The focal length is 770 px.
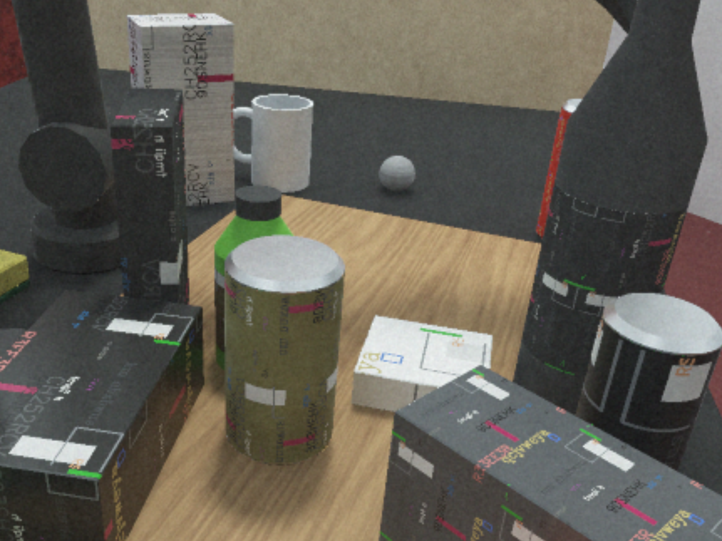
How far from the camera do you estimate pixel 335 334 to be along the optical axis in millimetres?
425

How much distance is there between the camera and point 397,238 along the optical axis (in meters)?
0.76

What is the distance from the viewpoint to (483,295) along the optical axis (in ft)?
2.17

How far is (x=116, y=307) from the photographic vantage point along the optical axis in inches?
18.60

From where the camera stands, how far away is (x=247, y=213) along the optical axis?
0.48 metres

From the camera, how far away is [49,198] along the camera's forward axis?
0.61 metres

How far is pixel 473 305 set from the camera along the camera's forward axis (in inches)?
25.32

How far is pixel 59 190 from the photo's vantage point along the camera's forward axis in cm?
61.1
